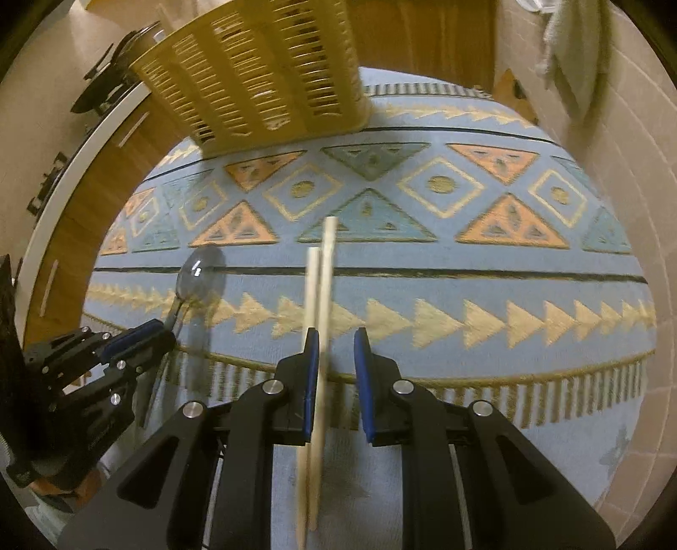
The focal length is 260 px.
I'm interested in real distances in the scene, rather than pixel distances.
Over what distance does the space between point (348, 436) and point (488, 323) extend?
9.9 cm

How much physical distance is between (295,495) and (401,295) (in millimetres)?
138

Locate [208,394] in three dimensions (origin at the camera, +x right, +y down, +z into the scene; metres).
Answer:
(-0.087, 0.080, 0.148)

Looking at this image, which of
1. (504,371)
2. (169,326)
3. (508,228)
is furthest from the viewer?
(169,326)

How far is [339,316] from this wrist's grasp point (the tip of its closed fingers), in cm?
2.4

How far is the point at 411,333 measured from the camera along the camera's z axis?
0.446ft

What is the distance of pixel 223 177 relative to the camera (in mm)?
223

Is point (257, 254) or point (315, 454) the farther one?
point (257, 254)

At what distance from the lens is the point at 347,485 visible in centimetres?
11.0

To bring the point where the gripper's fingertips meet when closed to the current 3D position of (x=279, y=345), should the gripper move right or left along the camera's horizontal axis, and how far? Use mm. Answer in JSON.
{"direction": "left", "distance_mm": 36}

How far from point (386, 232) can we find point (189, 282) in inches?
6.10

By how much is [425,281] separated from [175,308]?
7.31 inches

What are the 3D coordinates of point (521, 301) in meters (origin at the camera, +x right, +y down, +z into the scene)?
(0.109, 0.015, 0.125)

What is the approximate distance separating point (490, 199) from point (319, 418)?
6.96 inches

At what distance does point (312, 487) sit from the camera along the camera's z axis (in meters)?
0.11

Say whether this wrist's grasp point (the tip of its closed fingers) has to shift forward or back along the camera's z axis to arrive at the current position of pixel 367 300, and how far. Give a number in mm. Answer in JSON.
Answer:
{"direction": "forward", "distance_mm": 19}

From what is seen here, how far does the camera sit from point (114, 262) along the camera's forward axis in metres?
0.23

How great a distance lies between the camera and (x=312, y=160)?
0.20 metres

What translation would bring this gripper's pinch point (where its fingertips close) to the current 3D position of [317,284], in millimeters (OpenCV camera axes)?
(-13, -31, 29)

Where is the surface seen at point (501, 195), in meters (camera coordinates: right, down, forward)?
(0.116, -0.057, 0.152)

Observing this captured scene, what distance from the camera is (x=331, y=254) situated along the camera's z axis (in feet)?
0.54

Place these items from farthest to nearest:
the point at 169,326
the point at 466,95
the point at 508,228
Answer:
1. the point at 466,95
2. the point at 169,326
3. the point at 508,228

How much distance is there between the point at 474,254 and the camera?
0.470ft

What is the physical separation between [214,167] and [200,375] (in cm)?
20.3

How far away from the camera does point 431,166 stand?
17.4 centimetres

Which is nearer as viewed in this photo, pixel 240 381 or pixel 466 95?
pixel 240 381
